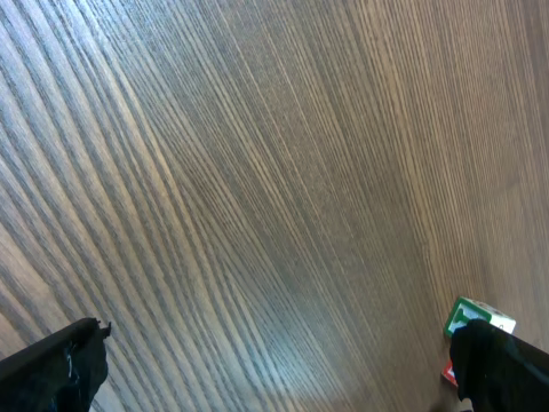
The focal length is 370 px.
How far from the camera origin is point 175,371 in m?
0.199

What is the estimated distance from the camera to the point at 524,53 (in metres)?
0.243

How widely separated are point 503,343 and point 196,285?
14.6 centimetres

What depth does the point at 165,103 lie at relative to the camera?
0.167 meters

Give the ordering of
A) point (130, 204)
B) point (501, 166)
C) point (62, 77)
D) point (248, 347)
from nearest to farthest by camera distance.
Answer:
point (62, 77)
point (130, 204)
point (248, 347)
point (501, 166)

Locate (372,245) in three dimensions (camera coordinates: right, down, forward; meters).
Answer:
(0.061, 0.025, 0.230)

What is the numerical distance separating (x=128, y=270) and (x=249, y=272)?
2.40 inches

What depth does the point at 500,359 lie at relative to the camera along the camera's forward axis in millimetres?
78

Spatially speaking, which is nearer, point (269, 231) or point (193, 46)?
point (193, 46)

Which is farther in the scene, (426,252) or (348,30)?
(426,252)

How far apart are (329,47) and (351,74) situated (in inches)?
0.74

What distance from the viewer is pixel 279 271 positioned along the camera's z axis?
20.9cm

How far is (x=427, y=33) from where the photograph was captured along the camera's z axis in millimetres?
210

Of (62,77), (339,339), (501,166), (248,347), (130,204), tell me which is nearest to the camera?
(62,77)

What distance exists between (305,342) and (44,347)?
17.5 centimetres

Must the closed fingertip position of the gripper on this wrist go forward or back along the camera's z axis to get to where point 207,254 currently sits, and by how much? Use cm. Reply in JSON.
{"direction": "forward", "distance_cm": 9.6}

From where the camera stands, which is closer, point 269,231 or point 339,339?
point 269,231

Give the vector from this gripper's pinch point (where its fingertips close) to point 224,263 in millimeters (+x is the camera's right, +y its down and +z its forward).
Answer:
(-28, -4, 100)

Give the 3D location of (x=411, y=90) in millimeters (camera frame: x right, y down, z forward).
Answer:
(80, -67, 215)

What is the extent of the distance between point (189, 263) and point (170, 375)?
2.50 inches

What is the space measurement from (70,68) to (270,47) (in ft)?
0.286

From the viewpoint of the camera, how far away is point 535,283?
1.012 feet

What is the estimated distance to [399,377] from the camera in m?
0.268

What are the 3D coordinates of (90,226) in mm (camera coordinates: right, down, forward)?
(-82, 9, 167)

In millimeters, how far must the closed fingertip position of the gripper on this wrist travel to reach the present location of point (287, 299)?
122

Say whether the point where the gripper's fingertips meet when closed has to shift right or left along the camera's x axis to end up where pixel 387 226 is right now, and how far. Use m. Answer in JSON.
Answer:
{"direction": "right", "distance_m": 0.068}

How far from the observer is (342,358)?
9.52 inches
